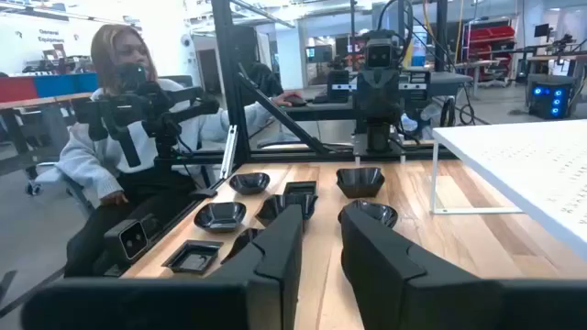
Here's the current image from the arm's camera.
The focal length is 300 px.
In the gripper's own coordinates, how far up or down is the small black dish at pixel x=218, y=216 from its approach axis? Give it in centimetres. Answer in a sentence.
It's 20.8cm down in the gripper's frame.
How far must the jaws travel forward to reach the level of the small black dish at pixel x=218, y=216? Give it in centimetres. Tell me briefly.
35.5cm from the fingertips.
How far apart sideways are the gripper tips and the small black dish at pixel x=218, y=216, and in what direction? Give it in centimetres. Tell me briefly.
Around 14.2cm to the left.
